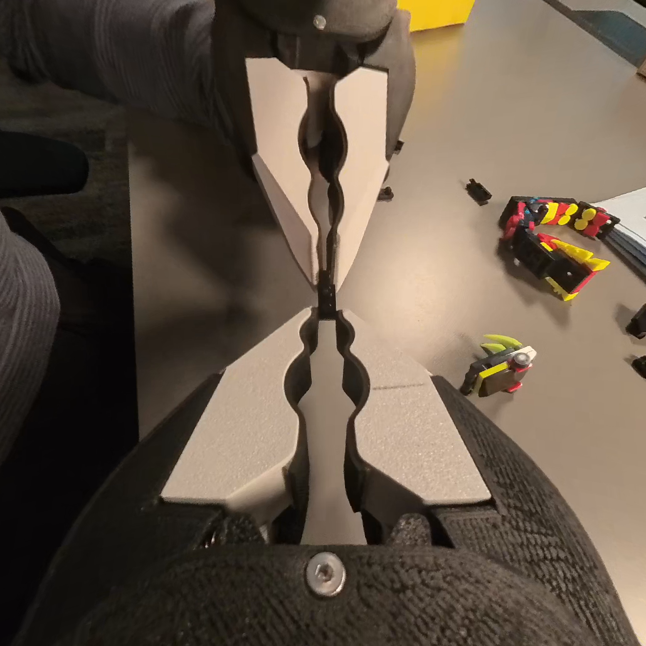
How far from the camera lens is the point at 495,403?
0.173m

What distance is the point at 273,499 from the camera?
0.223 feet

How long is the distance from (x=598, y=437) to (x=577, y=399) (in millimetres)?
21

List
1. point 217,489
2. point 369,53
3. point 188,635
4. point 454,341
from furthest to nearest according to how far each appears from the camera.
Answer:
1. point 454,341
2. point 369,53
3. point 217,489
4. point 188,635

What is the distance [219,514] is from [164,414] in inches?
4.39

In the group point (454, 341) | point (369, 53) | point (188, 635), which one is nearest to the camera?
point (188, 635)

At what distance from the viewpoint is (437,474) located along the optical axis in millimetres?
66

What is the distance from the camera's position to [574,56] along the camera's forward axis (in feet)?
1.395

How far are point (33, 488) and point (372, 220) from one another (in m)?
0.256

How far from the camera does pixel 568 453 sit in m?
0.161

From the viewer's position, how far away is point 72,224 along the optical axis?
43.17 inches

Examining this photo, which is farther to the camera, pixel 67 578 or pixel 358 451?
pixel 358 451

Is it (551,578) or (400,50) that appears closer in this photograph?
(551,578)

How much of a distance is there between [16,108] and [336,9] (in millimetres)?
1867

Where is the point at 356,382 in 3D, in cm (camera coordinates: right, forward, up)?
(1.0, 10.1, -1.8)

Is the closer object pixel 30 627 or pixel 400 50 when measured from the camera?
pixel 30 627

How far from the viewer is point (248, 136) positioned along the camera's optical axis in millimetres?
147

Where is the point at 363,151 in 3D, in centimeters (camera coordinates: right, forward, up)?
(1.8, 15.4, 7.6)

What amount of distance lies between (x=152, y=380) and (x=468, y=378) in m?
0.156

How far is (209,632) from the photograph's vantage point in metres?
0.042

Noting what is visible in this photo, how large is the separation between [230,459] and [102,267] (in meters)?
0.323

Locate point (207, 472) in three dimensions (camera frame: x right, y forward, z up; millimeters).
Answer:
(-24, 68, -31)

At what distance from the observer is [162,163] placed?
25.4 cm
